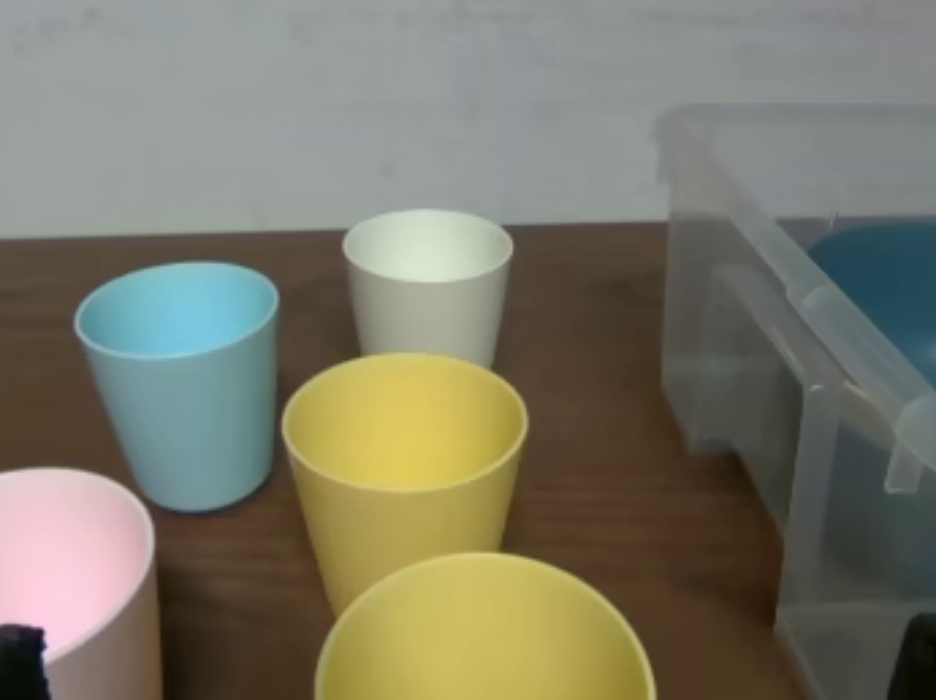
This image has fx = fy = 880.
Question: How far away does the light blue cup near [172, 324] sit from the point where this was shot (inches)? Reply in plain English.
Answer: The range from the camera to the light blue cup near [172, 324] is 14.3 inches.

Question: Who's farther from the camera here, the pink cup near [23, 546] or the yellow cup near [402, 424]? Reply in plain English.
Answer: Of the two, the pink cup near [23, 546] and the yellow cup near [402, 424], the farther is the yellow cup.

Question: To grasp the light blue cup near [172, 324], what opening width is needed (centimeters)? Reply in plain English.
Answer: From the image, the width of the light blue cup near [172, 324] is estimated at 6.6 centimeters.

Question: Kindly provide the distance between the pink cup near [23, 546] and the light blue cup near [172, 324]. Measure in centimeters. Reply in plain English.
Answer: The actual distance between the pink cup near [23, 546] and the light blue cup near [172, 324] is close to 12.6 centimeters.

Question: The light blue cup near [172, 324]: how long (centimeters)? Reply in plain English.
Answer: The physical length of the light blue cup near [172, 324] comes to roughly 9.9 centimeters.

